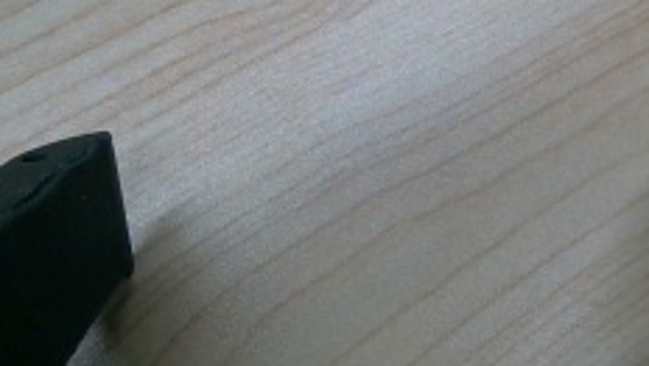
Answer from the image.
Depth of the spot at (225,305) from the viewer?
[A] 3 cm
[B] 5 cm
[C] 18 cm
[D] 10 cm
D

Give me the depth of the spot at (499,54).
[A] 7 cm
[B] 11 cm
B

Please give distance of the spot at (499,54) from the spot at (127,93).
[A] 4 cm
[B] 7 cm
B

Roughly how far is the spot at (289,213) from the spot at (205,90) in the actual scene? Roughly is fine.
3 cm

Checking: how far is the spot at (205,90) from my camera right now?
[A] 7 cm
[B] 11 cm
B

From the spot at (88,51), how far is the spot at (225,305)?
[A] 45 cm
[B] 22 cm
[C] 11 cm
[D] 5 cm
D

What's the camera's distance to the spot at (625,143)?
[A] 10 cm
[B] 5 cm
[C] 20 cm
A

